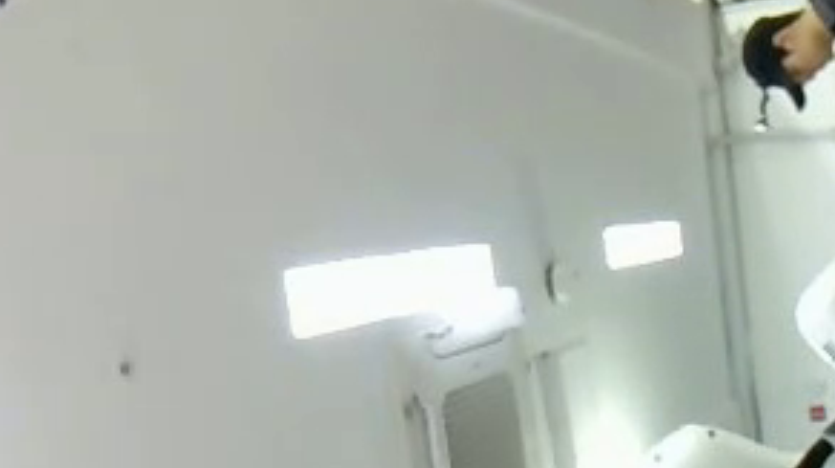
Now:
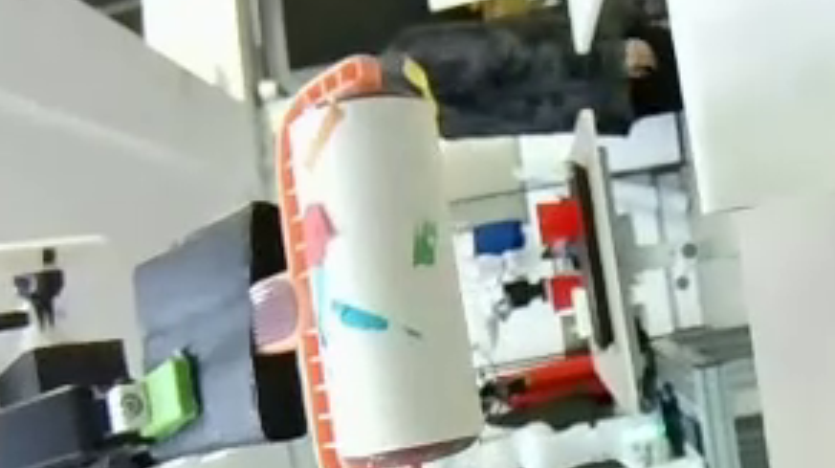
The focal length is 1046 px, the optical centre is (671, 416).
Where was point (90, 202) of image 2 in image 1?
[555, 88]
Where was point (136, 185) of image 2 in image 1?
[598, 75]
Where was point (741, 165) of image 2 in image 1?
out of view
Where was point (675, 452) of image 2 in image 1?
out of view
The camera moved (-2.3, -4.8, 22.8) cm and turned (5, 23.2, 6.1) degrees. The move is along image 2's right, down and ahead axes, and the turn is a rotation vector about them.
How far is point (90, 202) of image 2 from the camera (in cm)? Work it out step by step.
Match in image 1: (555, 88)
Lens distortion: too large to triangulate
Depth ~ 355.1 cm
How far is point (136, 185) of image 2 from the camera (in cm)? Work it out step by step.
Match in image 1: (598, 75)
Lens distortion: too large to triangulate
Depth ~ 403.9 cm
